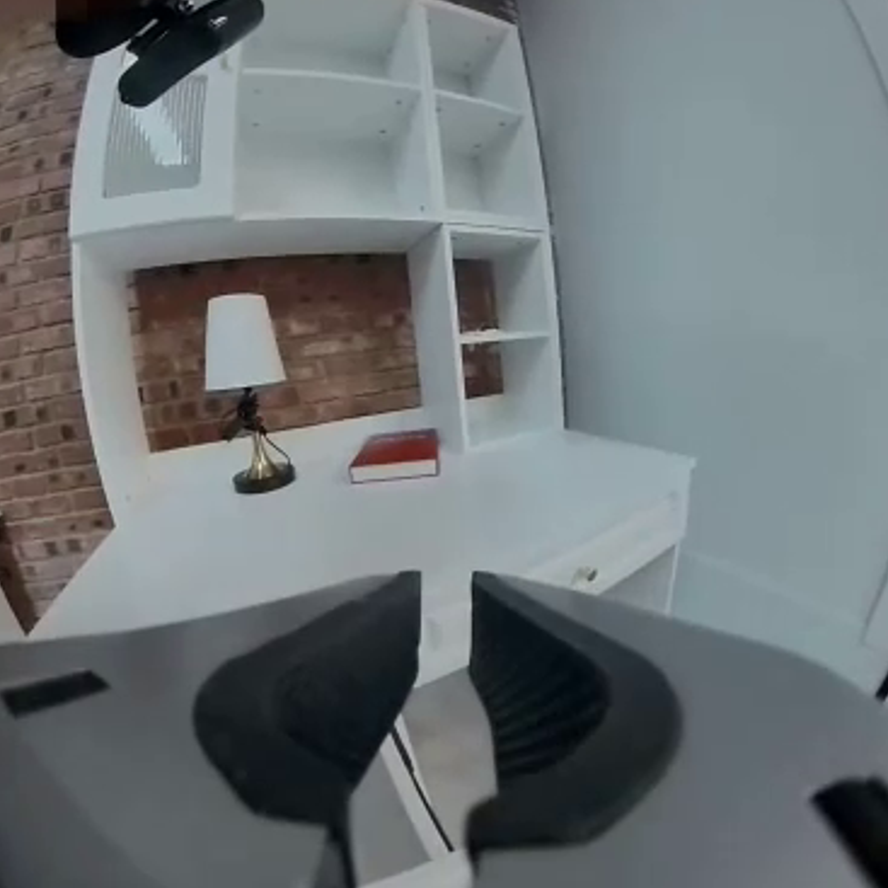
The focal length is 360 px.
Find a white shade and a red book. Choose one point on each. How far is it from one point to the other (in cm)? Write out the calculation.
White shade: pixel (238, 347), depth ≈ 62.0 cm
Red book: pixel (405, 456), depth ≈ 72.3 cm
Difference in the image plane ≈ 36.9 cm
Depth difference = 72.3 − 62.0 = 10.3 cm
Distance = √(difference in the image plane² + depth difference²) = √(36.9² + 10.3²) = 38.3 cm
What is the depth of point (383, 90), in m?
0.669
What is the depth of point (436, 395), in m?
0.893
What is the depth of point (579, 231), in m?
1.116
